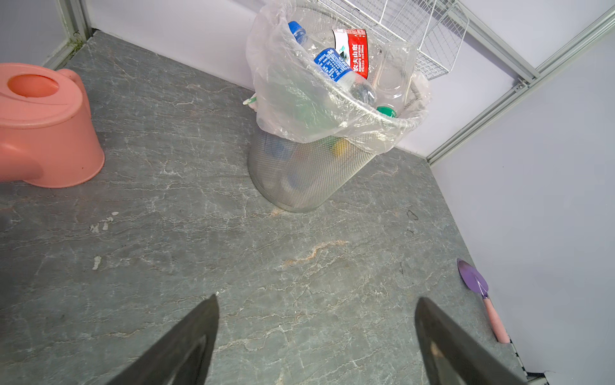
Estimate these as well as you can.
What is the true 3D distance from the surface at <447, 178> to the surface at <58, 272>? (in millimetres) About 1067 millimetres apart.
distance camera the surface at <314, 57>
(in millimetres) 301 millimetres, roughly.
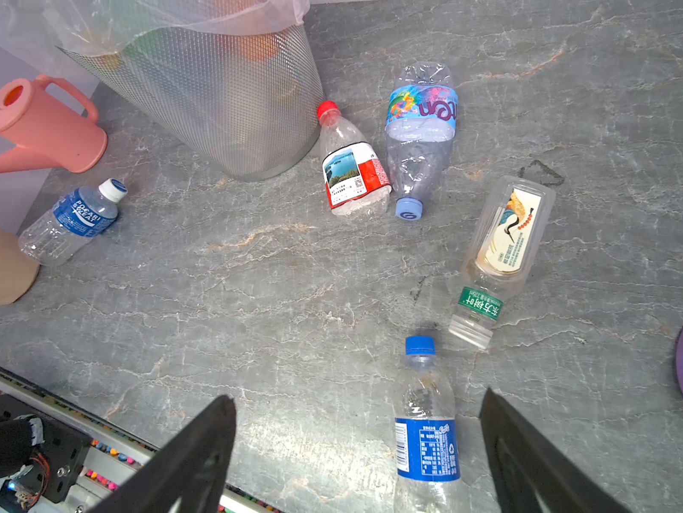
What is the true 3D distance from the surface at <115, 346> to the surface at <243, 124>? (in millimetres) About 354 millimetres apart.
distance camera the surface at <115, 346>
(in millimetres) 437 millimetres, roughly.
